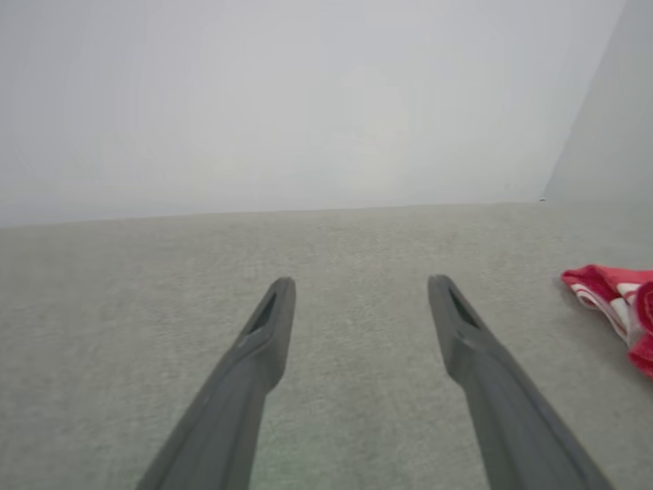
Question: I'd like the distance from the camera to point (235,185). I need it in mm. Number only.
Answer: 499

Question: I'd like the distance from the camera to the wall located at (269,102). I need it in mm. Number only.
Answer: 451

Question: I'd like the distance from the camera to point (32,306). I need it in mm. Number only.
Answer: 219

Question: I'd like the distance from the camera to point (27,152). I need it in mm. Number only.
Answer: 413

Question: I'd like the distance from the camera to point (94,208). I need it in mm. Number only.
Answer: 465

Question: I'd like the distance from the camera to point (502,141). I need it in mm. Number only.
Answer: 587

